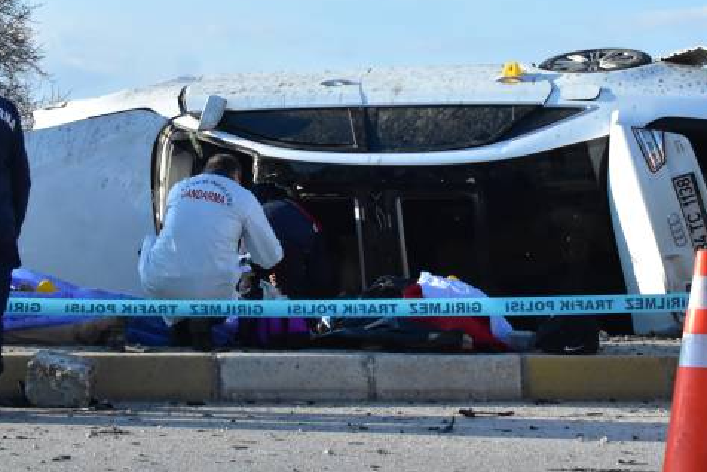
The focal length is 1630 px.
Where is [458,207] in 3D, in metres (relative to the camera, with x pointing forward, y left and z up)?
(10.12, -0.65, 0.18)

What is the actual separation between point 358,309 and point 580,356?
1.20m

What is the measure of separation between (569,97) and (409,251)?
1.39 m

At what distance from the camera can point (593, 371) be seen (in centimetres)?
840

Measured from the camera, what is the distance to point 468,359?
8.42 meters

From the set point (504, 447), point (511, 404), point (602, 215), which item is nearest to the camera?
point (504, 447)

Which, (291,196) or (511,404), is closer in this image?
(511,404)

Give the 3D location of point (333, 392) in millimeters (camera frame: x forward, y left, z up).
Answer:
(8400, 102, -798)

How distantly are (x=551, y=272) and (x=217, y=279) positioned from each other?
2.14 metres

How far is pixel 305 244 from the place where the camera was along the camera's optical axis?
10038mm

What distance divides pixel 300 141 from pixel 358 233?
70 centimetres

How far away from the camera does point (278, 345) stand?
31.2 ft

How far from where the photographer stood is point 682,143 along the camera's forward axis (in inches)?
381

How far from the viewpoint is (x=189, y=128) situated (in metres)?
10.5

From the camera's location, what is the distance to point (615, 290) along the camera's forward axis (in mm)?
9976

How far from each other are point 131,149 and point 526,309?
314 cm

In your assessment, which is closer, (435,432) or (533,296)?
(435,432)

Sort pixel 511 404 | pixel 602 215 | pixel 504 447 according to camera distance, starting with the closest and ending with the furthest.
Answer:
pixel 504 447
pixel 511 404
pixel 602 215

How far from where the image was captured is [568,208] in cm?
1002

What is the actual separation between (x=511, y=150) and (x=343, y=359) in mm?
2198

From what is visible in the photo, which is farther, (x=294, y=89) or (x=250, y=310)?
(x=294, y=89)

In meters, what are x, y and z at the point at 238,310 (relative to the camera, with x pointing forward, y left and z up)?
(8.97, 0.63, -0.41)

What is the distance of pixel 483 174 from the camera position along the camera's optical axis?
1003cm
